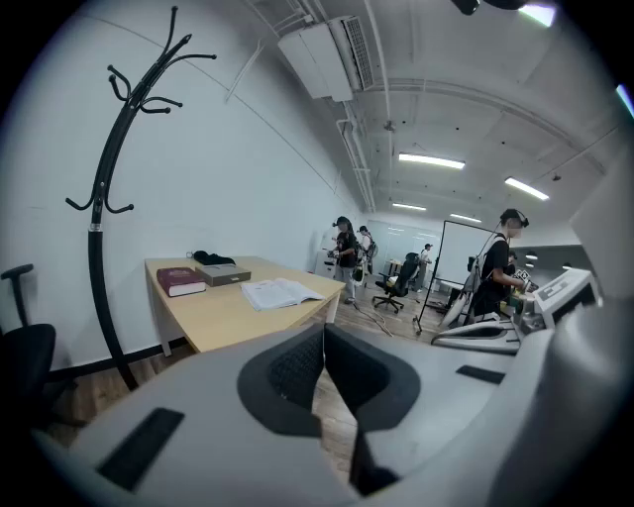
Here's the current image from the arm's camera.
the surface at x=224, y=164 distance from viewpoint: 99 cm
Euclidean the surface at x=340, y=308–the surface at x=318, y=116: 321 cm
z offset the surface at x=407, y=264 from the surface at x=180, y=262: 167 cm
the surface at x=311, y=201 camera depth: 237 cm
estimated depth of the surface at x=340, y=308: 234 cm
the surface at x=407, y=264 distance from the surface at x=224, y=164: 290 cm
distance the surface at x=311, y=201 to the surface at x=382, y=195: 414 cm
